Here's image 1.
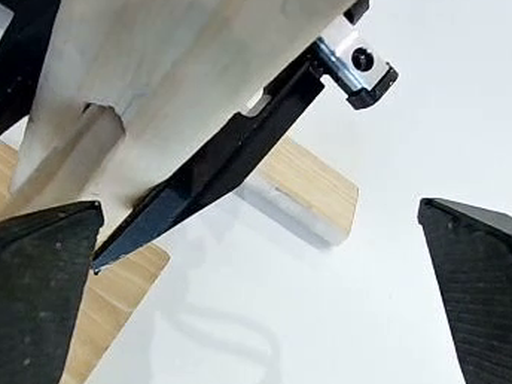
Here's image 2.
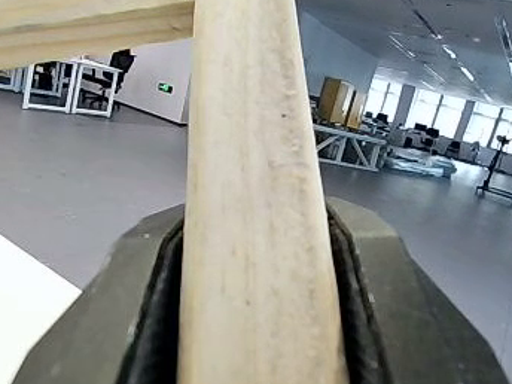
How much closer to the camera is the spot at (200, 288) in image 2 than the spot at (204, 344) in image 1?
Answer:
6.1 inches
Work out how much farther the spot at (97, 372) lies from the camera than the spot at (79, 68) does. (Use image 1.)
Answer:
3.7 inches
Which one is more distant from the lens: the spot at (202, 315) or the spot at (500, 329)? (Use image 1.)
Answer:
The spot at (202, 315)
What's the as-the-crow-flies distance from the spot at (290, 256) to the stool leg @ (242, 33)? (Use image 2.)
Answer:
1.8 inches
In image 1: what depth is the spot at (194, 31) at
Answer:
3.3 inches
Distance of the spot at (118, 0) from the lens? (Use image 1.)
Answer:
3.4 inches
